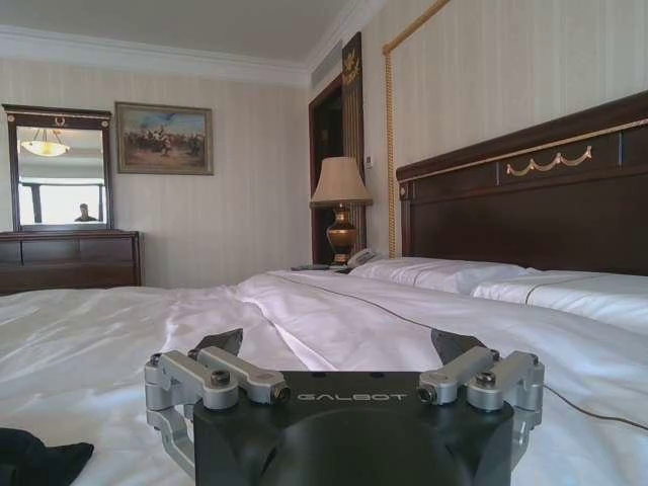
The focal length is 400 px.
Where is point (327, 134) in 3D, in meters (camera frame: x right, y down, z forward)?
(0.073, -1.070, 3.802)

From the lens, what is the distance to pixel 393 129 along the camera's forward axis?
2473mm

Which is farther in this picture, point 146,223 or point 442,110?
point 146,223

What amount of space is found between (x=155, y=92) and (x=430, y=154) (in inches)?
101.77

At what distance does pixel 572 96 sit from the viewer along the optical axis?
1356 mm

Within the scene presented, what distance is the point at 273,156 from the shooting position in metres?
3.84

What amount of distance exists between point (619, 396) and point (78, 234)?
321.5 cm

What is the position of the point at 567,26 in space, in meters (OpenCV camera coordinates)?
(0.859, -0.761, 1.366)

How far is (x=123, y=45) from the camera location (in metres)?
3.34

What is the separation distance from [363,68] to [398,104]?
60.5 centimetres

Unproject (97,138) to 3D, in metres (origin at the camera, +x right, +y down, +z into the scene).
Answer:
(-1.847, -0.894, 3.270)

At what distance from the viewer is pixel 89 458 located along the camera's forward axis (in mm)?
394

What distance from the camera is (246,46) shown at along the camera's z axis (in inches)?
137.54

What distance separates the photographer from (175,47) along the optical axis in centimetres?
345.8

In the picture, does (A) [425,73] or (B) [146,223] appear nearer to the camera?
(A) [425,73]

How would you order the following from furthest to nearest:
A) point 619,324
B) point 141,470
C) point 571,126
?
1. point 571,126
2. point 619,324
3. point 141,470

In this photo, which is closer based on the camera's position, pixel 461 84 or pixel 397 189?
pixel 461 84

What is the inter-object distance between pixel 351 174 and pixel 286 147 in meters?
1.48

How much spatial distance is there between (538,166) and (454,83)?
71.1 cm

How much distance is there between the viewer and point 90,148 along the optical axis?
3254mm

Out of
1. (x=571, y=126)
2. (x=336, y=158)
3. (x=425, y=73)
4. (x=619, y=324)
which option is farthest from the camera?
(x=336, y=158)

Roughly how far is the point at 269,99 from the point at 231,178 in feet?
2.83

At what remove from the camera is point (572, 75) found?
4.444 feet
